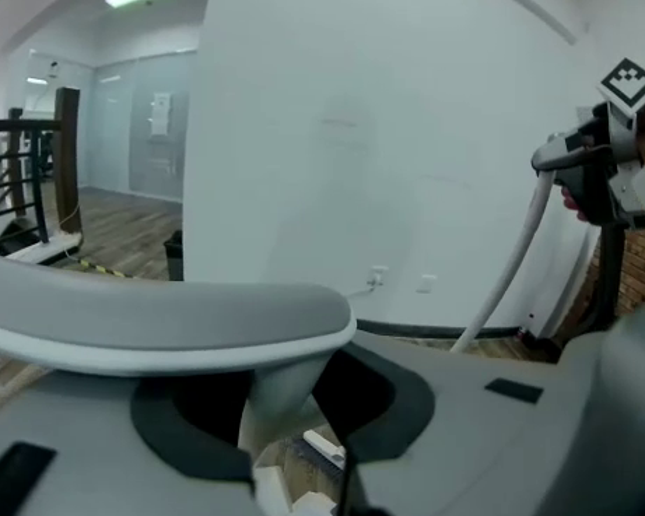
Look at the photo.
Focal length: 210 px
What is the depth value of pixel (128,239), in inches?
54.0 in.
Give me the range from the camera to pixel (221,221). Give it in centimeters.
Roughly 90.3 cm.
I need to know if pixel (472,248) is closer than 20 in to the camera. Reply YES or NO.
NO
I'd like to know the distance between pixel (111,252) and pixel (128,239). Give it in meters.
Approximately 0.274 m.
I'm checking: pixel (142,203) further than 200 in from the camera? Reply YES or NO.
NO
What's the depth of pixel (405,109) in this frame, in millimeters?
740 mm or so.
